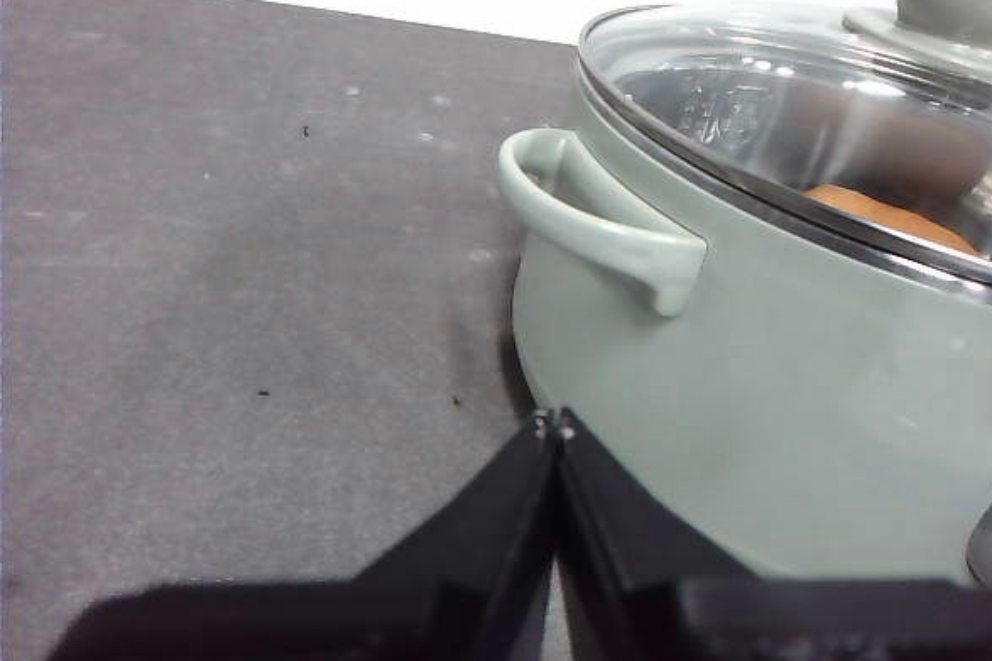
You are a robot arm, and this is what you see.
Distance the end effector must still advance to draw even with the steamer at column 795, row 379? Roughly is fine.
5 centimetres
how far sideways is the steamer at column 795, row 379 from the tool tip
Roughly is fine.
Right: 6 centimetres
